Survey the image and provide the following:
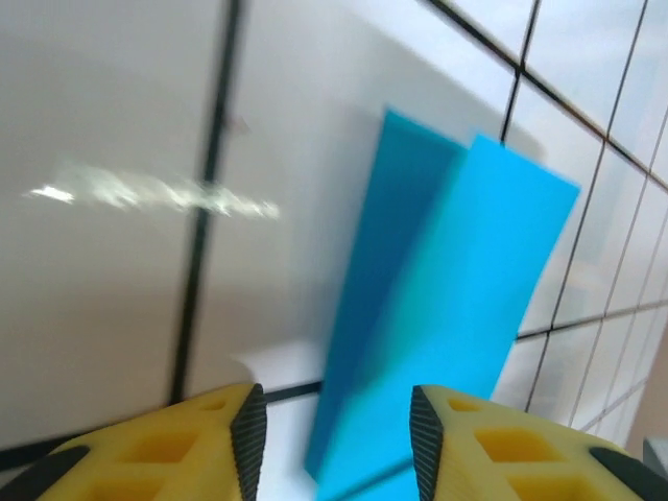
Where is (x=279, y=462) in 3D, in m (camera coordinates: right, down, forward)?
(-0.014, 0.054, 0.105)

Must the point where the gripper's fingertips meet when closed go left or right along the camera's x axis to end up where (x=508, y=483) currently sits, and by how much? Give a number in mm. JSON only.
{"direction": "right", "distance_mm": 22}

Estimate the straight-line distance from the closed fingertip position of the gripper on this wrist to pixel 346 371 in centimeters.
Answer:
1.9

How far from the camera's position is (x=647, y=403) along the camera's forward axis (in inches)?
21.91

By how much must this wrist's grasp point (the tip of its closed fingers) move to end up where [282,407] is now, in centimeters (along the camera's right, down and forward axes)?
(-1.4, 0.4, 0.7)

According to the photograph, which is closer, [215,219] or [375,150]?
[215,219]

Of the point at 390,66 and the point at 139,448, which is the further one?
the point at 390,66

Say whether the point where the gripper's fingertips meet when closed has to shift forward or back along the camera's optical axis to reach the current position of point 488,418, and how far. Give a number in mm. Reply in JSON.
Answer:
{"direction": "back", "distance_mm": 22}

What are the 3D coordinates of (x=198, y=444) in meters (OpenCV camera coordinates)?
(-0.021, 0.030, 0.065)

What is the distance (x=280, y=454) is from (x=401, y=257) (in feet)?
0.20

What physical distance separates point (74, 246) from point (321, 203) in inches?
1.92

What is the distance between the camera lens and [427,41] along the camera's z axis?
0.10 meters

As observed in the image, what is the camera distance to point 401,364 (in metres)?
0.12

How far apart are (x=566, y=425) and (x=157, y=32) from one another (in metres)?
0.34

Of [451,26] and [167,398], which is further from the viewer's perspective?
[451,26]

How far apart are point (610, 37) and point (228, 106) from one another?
0.595 ft

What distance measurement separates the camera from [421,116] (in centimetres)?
10.7

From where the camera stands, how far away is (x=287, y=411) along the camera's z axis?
10.2cm

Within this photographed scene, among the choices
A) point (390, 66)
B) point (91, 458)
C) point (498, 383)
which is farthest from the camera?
point (498, 383)

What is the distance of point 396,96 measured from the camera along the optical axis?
0.10 metres

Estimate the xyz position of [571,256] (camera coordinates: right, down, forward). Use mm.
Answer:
(123, 2, 210)

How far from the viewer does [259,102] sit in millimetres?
77

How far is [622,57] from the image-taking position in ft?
0.62

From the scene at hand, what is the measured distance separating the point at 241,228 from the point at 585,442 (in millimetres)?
69

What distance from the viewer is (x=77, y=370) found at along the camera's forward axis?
0.220 ft

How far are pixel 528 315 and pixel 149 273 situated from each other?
174 mm

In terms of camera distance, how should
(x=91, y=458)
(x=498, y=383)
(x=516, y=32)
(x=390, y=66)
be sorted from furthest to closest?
(x=498, y=383) > (x=516, y=32) > (x=390, y=66) > (x=91, y=458)
